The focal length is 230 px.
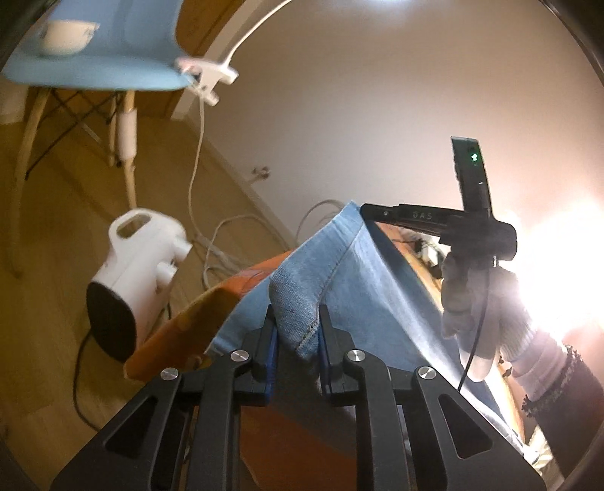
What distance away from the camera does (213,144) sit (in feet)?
3.28

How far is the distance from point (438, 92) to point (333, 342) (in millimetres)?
776

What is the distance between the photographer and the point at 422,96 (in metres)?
0.52

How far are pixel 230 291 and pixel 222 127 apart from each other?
1.04 m

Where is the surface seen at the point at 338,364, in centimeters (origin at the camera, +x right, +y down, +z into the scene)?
(1.4, 4.0, 7.3)

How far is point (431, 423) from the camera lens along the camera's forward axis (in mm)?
41

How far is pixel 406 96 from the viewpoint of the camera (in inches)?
21.49

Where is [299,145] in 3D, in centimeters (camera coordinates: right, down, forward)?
(0.5, -37.4, 78.1)

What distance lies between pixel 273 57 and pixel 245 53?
203 mm

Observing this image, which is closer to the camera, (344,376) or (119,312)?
(344,376)

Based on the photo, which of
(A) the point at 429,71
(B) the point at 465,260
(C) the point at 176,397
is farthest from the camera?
(A) the point at 429,71

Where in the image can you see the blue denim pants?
[351, 272]

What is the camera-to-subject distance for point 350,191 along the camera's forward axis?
727 mm

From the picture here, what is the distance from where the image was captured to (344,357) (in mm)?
74

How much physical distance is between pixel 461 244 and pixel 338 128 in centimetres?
63.9

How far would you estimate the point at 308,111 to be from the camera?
73.0 centimetres

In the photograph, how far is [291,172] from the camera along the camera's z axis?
821 millimetres

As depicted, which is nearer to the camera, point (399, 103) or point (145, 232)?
point (145, 232)
